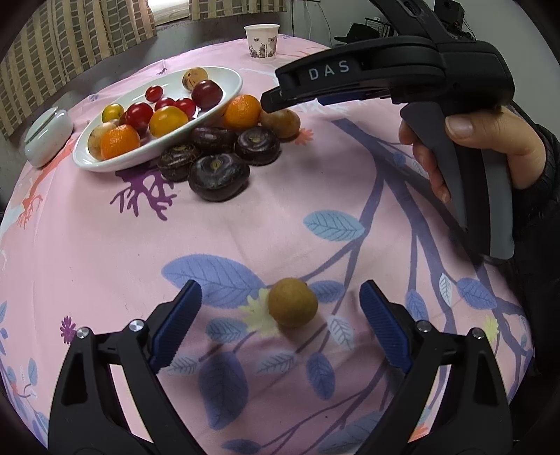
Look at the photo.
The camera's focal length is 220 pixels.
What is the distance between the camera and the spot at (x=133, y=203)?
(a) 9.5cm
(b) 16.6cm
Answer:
b
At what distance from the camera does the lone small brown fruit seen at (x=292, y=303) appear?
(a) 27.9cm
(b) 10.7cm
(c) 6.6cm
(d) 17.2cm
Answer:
b
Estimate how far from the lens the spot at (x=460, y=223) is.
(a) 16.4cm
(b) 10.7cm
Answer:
b
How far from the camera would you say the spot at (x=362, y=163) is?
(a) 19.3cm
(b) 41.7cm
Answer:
a
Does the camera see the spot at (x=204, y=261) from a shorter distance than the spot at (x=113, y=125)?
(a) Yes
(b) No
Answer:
a
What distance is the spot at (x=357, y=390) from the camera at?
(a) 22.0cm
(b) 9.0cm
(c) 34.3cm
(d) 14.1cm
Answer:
b
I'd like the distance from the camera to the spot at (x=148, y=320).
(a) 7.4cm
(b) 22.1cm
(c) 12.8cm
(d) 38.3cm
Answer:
a
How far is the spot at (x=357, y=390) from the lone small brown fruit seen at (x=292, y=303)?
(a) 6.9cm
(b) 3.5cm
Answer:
a
